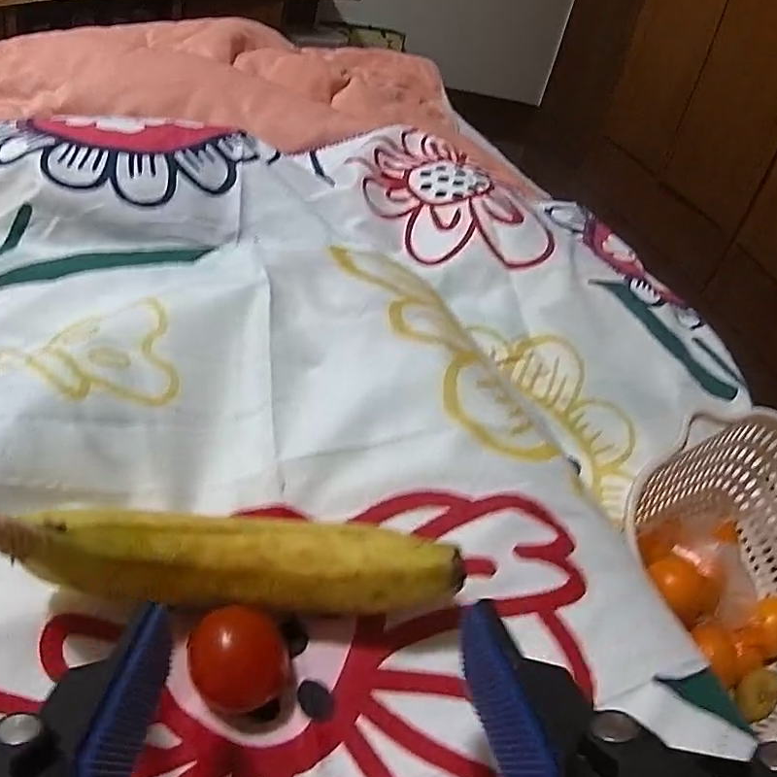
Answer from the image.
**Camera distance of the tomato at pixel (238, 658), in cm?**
approx. 15.0 centimetres

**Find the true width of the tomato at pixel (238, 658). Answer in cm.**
approx. 2.7 centimetres

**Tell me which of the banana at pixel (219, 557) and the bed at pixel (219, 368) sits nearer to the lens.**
the banana

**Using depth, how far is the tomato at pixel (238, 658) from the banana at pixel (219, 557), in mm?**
approx. 28 millimetres

